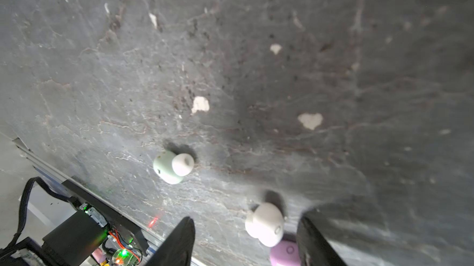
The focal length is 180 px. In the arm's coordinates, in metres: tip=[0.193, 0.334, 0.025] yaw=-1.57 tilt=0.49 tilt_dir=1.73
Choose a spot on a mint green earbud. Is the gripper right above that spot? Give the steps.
Mint green earbud: at (167, 167)
Spot straight below the gripper: (256, 203)
Offset right in the picture ≈ -0.052 m
Offset up in the picture ≈ 0.015 m
Picture right, in the arm's axes = (cos(yaw), sin(yaw)) = (cos(-1.57), sin(-1.57)) = (0.001, -1.000)
Picture up, in the arm's axes = (-sin(yaw), cos(yaw)) = (1.000, 0.001)
Move = offset right · picture right + offset up · picture up = -0.052 · (0.001, -1.000) + 0.015 · (1.000, 0.001) = (0.015, 0.052) m
New position = tip + move = (0.193, 0.334) + (0.015, 0.052) = (0.208, 0.386) m
Length of the move = √(0.015² + 0.052²) = 0.054 m
Lined up (within 0.02 m)? 0.054 ≥ 0.02, so no
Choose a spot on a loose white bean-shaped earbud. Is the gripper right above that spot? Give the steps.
Loose white bean-shaped earbud: at (264, 224)
Spot straight below the gripper: (256, 203)
Offset right in the picture ≈ 0.010 m
Offset up in the picture ≈ 0.005 m (measured in the arm's xy plane; from this camera angle, the point appears below the landing spot)
Picture right, in the arm's axes = (cos(yaw), sin(yaw)) = (cos(-1.57), sin(-1.57)) = (0.001, -1.000)
Picture up, in the arm's axes = (-sin(yaw), cos(yaw)) = (1.000, 0.001)
Move = offset right · picture right + offset up · picture up = 0.010 · (0.001, -1.000) + 0.005 · (1.000, 0.001) = (0.005, -0.010) m
New position = tip + move = (0.193, 0.334) + (0.005, -0.010) = (0.198, 0.324) m
Length of the move = √(0.005² + (-0.010)²) = 0.011 m
Lined up (within 0.02 m)? 0.011 < 0.02, so yes
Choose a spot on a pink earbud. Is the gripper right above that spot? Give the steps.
Pink earbud: at (285, 260)
Spot straight below the gripper: (256, 203)
Offset right in the picture ≈ 0.023 m
Offset up in the picture ≈ -0.019 m
Picture right, in the arm's axes = (cos(yaw), sin(yaw)) = (cos(-1.57), sin(-1.57)) = (0.001, -1.000)
Picture up, in the arm's axes = (-sin(yaw), cos(yaw)) = (1.000, 0.001)
Move = offset right · picture right + offset up · picture up = 0.023 · (0.001, -1.000) + (-0.019) · (1.000, 0.001) = (-0.019, -0.023) m
New position = tip + move = (0.193, 0.334) + (-0.019, -0.023) = (0.174, 0.311) m
Length of the move = √((-0.019)² + (-0.023)²) = 0.030 m
Lined up (within 0.02 m)? 0.030 ≥ 0.02, so no
